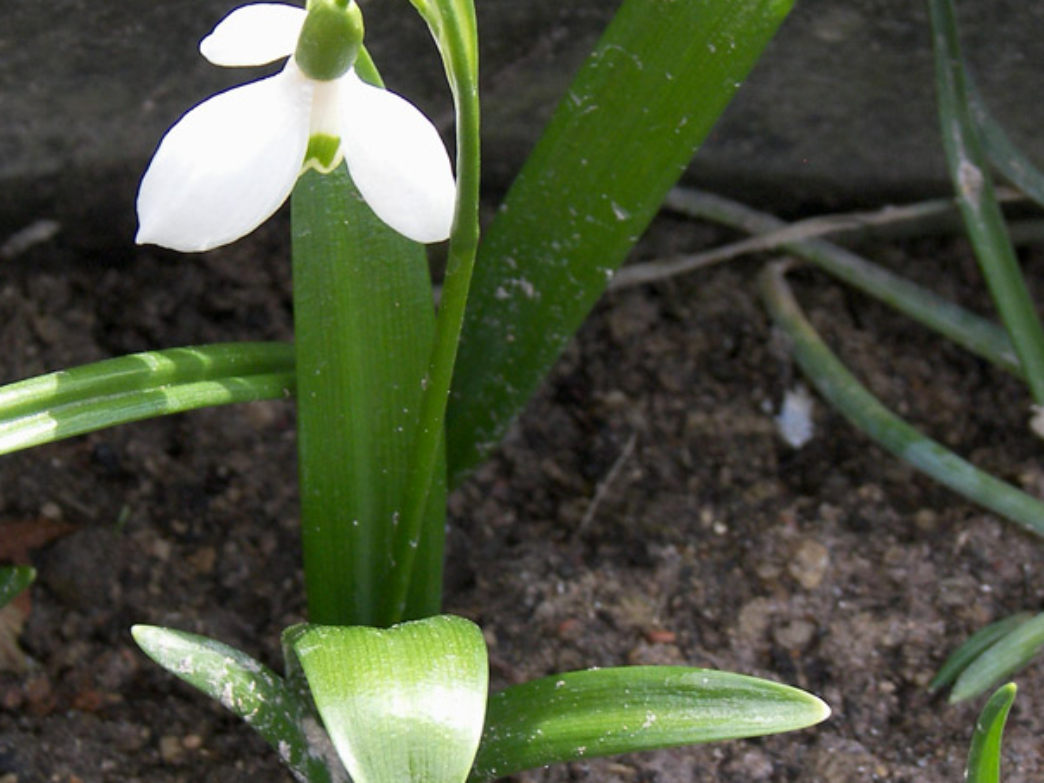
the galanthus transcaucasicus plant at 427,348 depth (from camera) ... 22.1 centimetres
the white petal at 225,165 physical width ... 1.0 centimetres
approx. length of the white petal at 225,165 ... 1.8 centimetres
